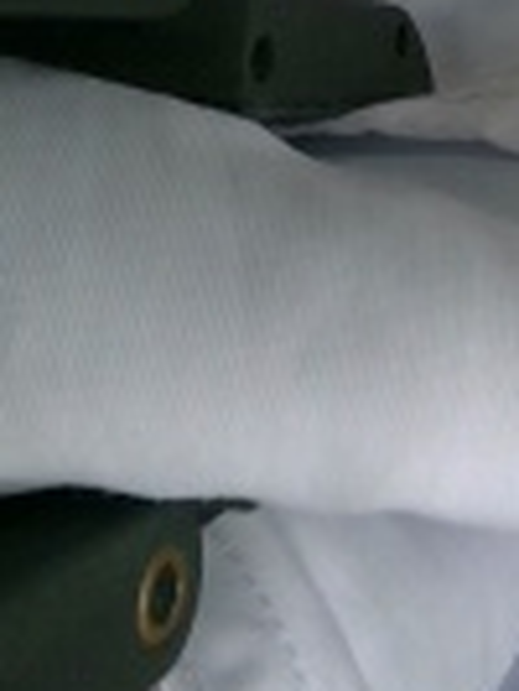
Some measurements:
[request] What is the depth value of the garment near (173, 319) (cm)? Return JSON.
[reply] {"answer_cm": 6.8}
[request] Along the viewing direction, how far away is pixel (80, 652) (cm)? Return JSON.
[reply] {"answer_cm": 7.1}
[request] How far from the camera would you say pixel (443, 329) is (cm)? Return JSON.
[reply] {"answer_cm": 7.2}
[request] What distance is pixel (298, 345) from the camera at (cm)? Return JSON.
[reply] {"answer_cm": 7.0}
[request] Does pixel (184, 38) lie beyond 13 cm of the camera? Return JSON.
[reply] {"answer": false}
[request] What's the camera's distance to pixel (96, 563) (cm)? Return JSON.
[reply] {"answer_cm": 7.1}
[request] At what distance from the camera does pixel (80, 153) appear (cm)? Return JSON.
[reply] {"answer_cm": 6.7}
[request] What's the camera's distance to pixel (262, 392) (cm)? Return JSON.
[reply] {"answer_cm": 7.0}
